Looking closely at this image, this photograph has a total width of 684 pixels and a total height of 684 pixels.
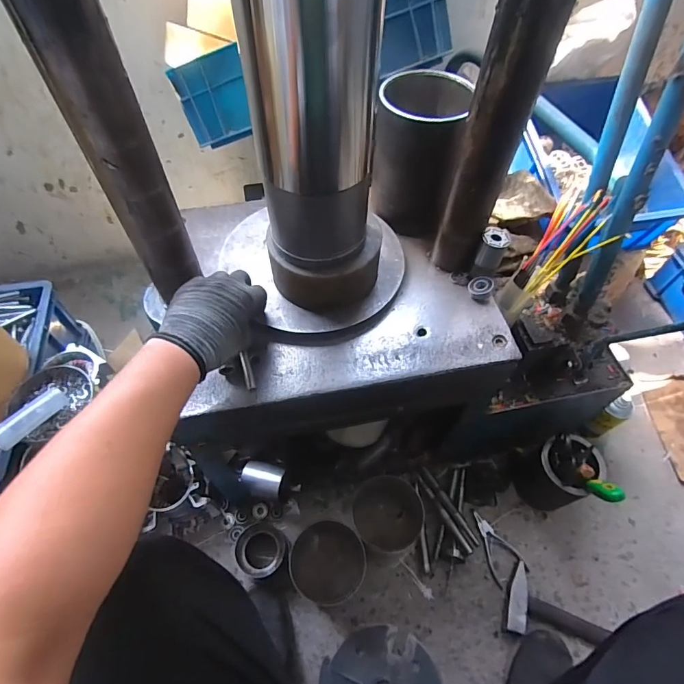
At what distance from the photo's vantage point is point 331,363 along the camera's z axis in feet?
1.737

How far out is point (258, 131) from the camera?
1.277 ft

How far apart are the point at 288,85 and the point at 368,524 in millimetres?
773

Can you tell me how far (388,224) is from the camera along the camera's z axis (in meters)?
0.647

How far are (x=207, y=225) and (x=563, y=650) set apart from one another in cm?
91.7

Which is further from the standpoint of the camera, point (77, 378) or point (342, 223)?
point (77, 378)

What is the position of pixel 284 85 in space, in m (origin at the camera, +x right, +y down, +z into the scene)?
(-0.049, -0.217, 0.352)

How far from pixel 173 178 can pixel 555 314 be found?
902 millimetres

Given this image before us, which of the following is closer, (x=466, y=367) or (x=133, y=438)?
(x=133, y=438)

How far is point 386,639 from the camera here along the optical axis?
0.725 m

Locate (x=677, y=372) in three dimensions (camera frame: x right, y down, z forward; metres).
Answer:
(0.821, 0.075, 1.027)

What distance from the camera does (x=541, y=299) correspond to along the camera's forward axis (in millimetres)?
699

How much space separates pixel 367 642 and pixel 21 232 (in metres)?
1.224

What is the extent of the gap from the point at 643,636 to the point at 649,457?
1.991 feet

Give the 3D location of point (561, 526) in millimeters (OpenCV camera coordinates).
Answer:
(439, 370, 832)

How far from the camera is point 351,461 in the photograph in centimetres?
85.6

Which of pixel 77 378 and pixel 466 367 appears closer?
pixel 466 367

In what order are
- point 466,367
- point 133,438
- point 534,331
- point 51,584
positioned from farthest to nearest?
point 534,331, point 466,367, point 133,438, point 51,584

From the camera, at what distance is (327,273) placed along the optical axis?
502mm

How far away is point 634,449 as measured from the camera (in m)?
0.918

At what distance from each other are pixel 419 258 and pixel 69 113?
454mm

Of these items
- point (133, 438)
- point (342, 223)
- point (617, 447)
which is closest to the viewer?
point (133, 438)

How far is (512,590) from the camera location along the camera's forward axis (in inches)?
29.79
